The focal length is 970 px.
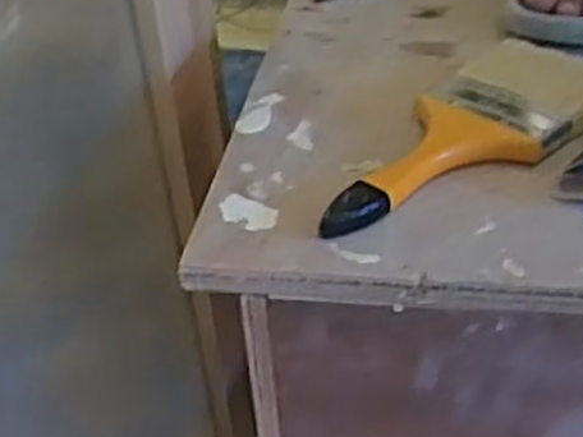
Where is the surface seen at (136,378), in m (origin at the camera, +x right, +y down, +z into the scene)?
(-0.142, 0.146, 0.868)

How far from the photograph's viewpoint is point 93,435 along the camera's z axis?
80.1 cm

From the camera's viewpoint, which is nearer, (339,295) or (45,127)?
(339,295)

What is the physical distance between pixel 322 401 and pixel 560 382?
0.139m

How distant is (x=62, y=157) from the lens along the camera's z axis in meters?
0.709

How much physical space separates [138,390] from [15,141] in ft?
1.013

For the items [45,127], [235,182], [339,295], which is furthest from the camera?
[45,127]

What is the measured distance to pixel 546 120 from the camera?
0.611 metres

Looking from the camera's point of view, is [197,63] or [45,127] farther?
[197,63]

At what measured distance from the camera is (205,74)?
825 mm

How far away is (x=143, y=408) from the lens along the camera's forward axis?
889mm

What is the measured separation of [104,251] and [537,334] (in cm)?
38.7

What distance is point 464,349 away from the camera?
539 mm

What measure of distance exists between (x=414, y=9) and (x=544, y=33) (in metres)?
0.121

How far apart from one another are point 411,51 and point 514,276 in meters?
0.257

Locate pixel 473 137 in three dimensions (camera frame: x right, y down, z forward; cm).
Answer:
(10.9, -4.7, 59.8)

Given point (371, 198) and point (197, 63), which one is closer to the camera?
point (371, 198)

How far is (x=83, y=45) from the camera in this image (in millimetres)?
702

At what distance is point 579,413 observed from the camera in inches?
22.18

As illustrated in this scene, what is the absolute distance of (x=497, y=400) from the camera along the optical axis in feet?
1.840

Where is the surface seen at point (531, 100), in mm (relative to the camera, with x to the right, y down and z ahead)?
(150, -73, 632)

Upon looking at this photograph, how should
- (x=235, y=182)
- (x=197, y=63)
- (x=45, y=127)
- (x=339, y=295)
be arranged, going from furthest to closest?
1. (x=197, y=63)
2. (x=45, y=127)
3. (x=235, y=182)
4. (x=339, y=295)

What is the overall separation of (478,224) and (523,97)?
120mm
